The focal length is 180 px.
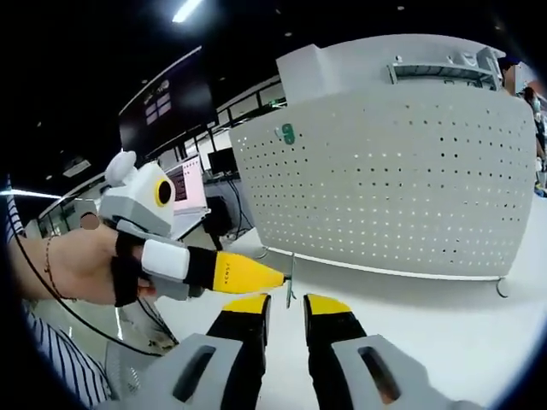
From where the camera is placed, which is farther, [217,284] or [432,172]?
[432,172]

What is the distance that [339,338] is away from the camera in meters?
0.060

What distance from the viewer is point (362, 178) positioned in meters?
0.296

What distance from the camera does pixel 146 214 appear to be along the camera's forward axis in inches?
4.94

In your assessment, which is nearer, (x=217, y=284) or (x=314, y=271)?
(x=217, y=284)

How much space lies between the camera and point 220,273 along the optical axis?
0.103 m

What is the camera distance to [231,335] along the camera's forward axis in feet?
0.210

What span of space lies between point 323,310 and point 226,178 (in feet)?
8.928

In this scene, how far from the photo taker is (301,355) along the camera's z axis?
8.83 inches

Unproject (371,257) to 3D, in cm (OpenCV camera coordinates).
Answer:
(18.9, 10.4, 35.1)

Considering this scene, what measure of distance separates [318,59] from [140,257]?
126.55 inches

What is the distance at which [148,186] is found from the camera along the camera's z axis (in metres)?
0.123

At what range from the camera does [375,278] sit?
1.119 feet

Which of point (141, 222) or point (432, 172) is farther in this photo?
point (432, 172)

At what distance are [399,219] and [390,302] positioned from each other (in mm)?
160

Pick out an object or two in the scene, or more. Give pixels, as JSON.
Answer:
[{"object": "hook", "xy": [291, 280]}]

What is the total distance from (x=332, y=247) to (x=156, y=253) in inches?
14.76

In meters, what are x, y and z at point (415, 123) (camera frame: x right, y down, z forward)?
(0.202, -0.133, 0.200)
